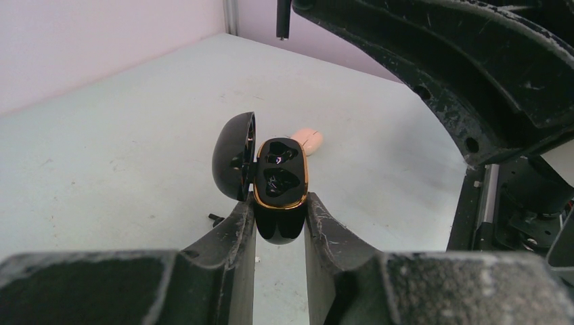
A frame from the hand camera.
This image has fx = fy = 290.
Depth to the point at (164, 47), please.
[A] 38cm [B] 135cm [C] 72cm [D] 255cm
[C]
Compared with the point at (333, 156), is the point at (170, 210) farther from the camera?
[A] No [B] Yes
[A]
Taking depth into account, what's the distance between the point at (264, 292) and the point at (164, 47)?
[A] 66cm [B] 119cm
[A]
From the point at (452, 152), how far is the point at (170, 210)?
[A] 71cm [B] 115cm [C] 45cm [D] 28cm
[C]
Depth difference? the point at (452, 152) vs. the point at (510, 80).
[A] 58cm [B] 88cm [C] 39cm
[C]
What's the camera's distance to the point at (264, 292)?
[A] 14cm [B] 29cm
[B]
